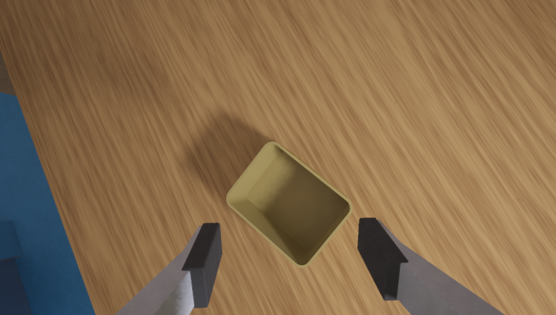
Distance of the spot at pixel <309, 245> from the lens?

31.4 cm

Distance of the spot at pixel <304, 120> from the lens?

33.0 cm

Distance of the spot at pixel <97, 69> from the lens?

39.8 cm

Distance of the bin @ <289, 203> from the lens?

32.3 cm

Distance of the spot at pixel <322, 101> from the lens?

32.7 cm

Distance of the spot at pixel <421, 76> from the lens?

30.7 cm

